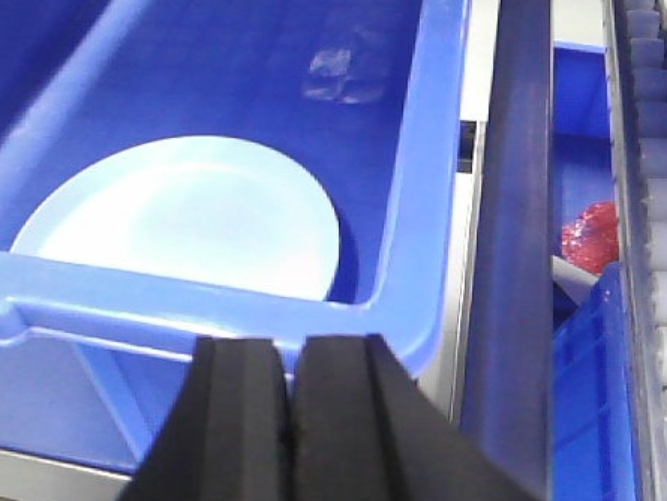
Estimate the distance from the camera to pixel (51, 267).
A. 11.0 centimeters
B. 21.6 centimeters
C. 5.6 centimeters
D. 42.3 centimeters

B.

What's the camera depth reading for pixel (312, 93)?
A. 14.4 centimeters
B. 53.1 centimeters
C. 27.6 centimeters

B.

Work out how far pixel (571, 251) is from the camera's viewpoint.
A. 453.7 centimeters
B. 171.4 centimeters
C. 278.9 centimeters
D. 105.3 centimeters

D.

What's the camera's distance to pixel (547, 354)?
A. 58.2 centimeters
B. 35.4 centimeters
C. 21.5 centimeters

B.

how far between pixel (42, 110) and pixel (312, 93)
A. 12.1 centimeters
B. 20.1 centimeters
C. 7.2 centimeters

B.

Is pixel (57, 456) farther from the camera than pixel (42, 110), or is it the other way around?
A. pixel (57, 456)
B. pixel (42, 110)

B.

Tell me how far into the scene pixel (639, 246) sits, measured from the camera.
A. 115.2 centimeters
B. 72.3 centimeters
C. 45.4 centimeters
D. 183.4 centimeters

C.

